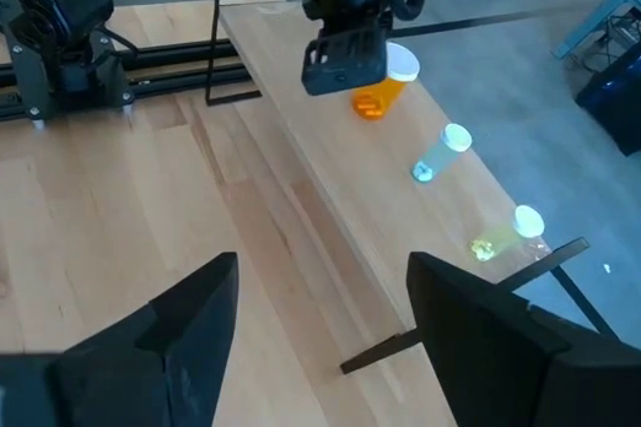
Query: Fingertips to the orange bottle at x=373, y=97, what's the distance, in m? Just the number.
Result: 0.336
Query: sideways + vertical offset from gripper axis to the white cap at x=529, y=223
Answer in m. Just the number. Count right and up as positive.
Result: [0.193, -0.073]
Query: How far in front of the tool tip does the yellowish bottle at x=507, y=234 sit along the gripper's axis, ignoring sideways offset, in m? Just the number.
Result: 0.208
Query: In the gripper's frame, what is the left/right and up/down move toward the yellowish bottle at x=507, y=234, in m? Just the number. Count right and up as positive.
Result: [0.182, -0.087]
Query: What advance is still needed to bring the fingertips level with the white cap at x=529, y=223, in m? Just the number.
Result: 0.200
